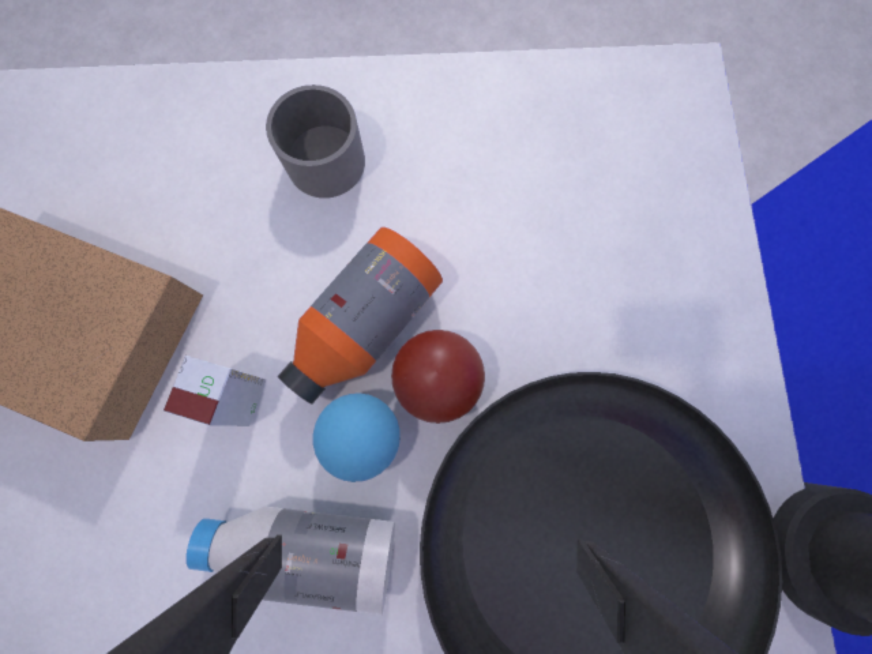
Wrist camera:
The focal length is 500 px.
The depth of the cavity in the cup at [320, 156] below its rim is 43 mm.
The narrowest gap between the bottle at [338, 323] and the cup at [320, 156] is 54 mm.
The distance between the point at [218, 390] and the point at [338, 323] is 80 mm.
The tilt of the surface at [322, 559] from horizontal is 14°.
